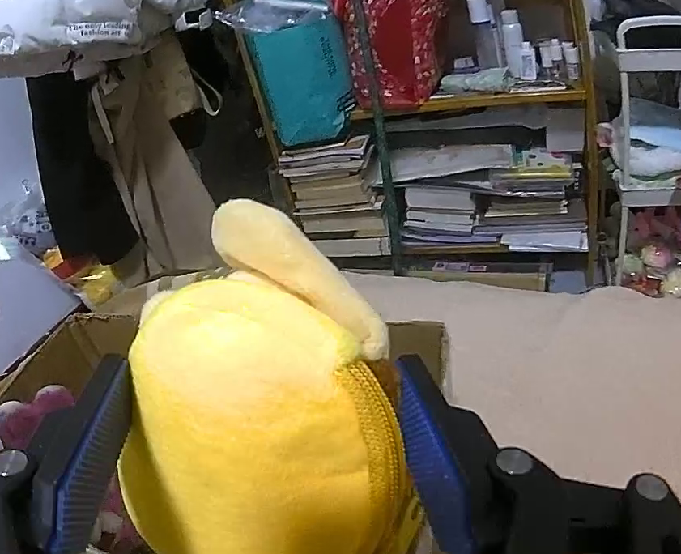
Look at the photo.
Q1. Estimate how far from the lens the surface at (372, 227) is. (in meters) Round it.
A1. 1.10 meters

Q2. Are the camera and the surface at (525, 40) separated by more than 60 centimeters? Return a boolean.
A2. true

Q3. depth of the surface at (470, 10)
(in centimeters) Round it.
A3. 86 centimeters

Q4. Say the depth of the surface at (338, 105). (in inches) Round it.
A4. 38 inches

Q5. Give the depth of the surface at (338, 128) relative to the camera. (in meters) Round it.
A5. 0.98 meters

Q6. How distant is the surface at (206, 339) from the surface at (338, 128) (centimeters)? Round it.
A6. 93 centimeters

